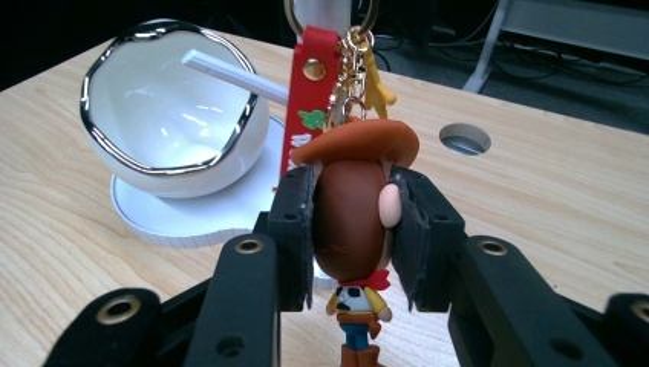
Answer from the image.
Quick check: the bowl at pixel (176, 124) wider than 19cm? no
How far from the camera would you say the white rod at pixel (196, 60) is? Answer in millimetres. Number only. 124
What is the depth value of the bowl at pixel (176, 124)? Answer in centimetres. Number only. 29.9
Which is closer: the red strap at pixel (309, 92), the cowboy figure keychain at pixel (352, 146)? cowboy figure keychain
